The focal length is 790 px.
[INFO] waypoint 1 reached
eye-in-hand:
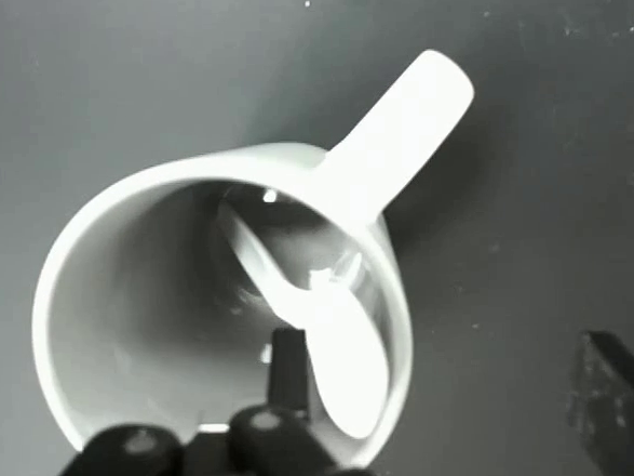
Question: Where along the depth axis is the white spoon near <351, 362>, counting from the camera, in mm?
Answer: From the viewpoint of this photo, the white spoon near <351, 362> is 175 millimeters away.

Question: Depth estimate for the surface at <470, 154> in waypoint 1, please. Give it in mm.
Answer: The surface at <470, 154> in waypoint 1 has a depth from the camera of 288 millimeters.

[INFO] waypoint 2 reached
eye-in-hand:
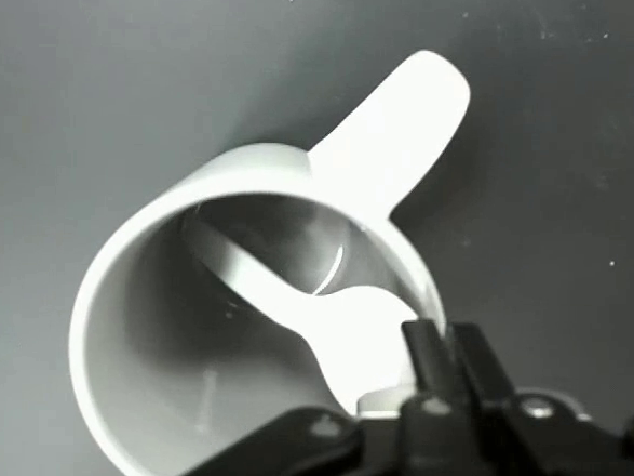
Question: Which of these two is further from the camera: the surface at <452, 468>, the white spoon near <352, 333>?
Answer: When the surface at <452, 468> and the white spoon near <352, 333> are compared by camera distance, the farther is the white spoon near <352, 333>.

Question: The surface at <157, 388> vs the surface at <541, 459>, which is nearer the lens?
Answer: For the surface at <157, 388> versus the surface at <541, 459>, closer to the camera is the surface at <541, 459>.

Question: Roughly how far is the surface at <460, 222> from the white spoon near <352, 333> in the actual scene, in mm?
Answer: The straight-line distance between the surface at <460, 222> and the white spoon near <352, 333> is 129 millimeters.

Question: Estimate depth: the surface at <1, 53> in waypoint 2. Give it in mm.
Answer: From the lens, the surface at <1, 53> in waypoint 2 is about 299 millimeters away.

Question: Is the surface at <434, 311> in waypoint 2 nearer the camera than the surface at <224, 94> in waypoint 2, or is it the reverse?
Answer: Of the surface at <224, 94> in waypoint 2 and the surface at <434, 311> in waypoint 2, the one nearer the lens is the surface at <434, 311> in waypoint 2.

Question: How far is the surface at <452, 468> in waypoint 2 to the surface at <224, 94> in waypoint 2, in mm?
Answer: As the crow flies, the surface at <452, 468> in waypoint 2 to the surface at <224, 94> in waypoint 2 is 217 millimeters.

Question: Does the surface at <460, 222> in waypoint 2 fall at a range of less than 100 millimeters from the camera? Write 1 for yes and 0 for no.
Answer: 0

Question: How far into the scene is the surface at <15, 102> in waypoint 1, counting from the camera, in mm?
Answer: From where the picture was taken, the surface at <15, 102> in waypoint 1 is about 299 millimeters away.

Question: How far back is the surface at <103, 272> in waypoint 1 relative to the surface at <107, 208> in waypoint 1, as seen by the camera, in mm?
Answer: Along the optical axis, the surface at <103, 272> in waypoint 1 is offset behind the surface at <107, 208> in waypoint 1 by 34 millimeters.

